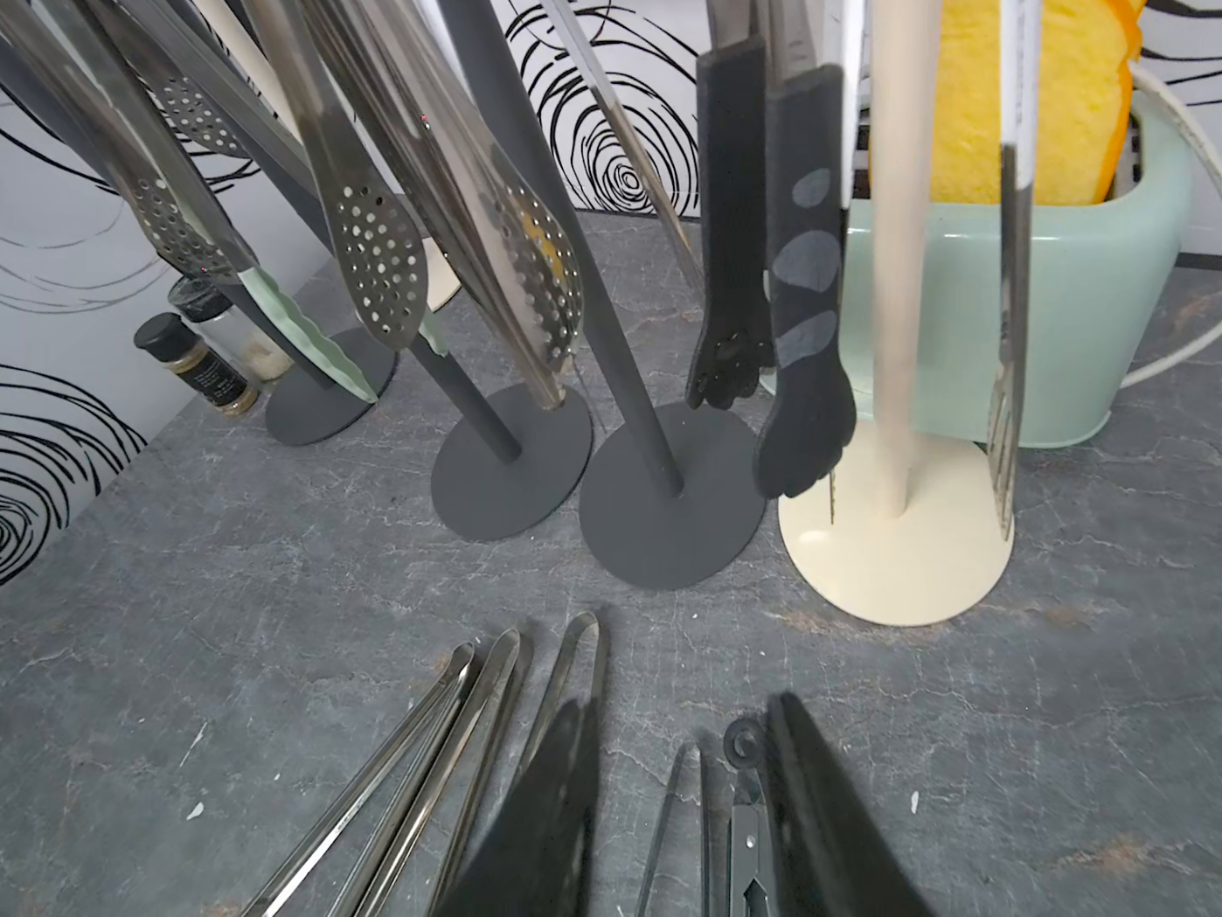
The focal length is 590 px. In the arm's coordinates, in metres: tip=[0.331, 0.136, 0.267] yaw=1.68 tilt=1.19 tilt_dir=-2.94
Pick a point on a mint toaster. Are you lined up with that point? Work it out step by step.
Mint toaster: at (1084, 303)
Spot straight below the gripper: (810, 869)
Gap right in the picture ≈ 0.166 m
Gap up in the picture ≈ 0.189 m
Picture right, in the arm's axes = (cos(yaw), sin(yaw)) = (cos(1.68), sin(1.68)) = (-0.109, 0.994)
Picture up, in the arm's axes = (-sin(yaw), cos(yaw)) = (-0.994, -0.109)
Move = gap right * picture right + gap up * picture up = 0.166 * (-0.109, 0.994) + 0.189 * (-0.994, -0.109) = (-0.206, 0.144) m
New position = tip + move = (0.331, 0.136) + (-0.206, 0.144) = (0.125, 0.280) m
Distance to move = sqrt((-0.206)^2 + 0.144^2) = 0.251 m
Lined up (within 0.02 m)? 0.251 >= 0.02, so no
